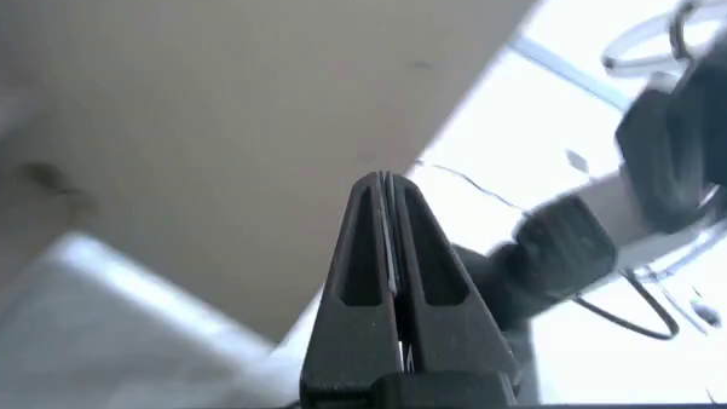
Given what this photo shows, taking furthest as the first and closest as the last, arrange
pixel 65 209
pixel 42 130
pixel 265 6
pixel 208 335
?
pixel 208 335 → pixel 65 209 → pixel 42 130 → pixel 265 6

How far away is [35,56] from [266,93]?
0.764 ft

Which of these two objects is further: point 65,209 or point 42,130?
point 65,209

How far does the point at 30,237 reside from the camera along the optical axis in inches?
23.21

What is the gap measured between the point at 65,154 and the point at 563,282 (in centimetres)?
58.6

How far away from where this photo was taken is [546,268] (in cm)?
36.7

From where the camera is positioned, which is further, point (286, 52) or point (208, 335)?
point (208, 335)

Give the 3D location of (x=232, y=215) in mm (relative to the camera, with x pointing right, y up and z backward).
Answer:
(-178, -16, -535)

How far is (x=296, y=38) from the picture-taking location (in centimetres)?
34.3

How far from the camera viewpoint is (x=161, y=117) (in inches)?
16.81

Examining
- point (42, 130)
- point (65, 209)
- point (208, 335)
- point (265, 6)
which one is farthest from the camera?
point (208, 335)

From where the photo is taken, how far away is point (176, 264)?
0.646m

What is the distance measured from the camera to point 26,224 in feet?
1.956

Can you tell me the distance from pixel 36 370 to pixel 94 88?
49.1cm

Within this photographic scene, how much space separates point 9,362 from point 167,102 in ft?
1.738

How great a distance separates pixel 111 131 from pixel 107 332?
41.1cm

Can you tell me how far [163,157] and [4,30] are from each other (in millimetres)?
182

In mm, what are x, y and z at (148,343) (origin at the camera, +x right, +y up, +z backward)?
(-384, -247, -688)

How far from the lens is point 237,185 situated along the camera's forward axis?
0.491m

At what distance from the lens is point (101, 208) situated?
559mm

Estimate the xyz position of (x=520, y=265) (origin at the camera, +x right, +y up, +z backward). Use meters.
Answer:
(0.152, -0.059, -0.382)

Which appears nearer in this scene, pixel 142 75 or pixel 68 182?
pixel 142 75

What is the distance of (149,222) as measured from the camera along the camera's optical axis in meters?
0.571
